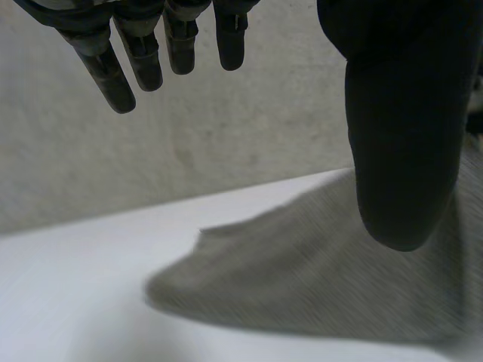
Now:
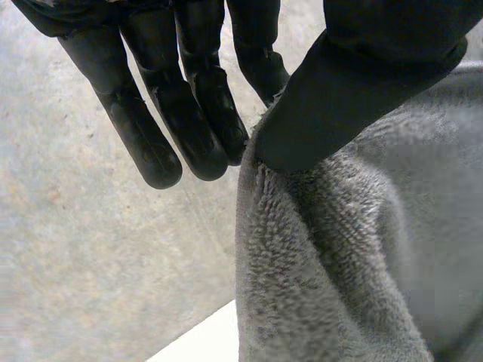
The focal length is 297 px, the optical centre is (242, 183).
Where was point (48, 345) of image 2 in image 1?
out of view
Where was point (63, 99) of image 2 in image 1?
out of view
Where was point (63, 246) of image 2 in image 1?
[1, 71]
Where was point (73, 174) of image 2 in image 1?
out of view
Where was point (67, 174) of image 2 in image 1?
out of view
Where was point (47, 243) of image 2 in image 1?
out of view
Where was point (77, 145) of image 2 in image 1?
out of view
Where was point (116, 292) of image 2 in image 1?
[47, 146]
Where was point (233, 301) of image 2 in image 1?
[166, 204]
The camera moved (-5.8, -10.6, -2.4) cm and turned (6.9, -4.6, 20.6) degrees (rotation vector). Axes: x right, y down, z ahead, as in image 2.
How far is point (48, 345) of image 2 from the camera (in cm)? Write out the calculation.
Match in image 1: out of view, so can't triangulate
Depth by eye ≈ 58.0 cm
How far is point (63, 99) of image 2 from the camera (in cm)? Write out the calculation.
Match in image 1: out of view, so can't triangulate
Depth by eye ≈ 59.9 cm
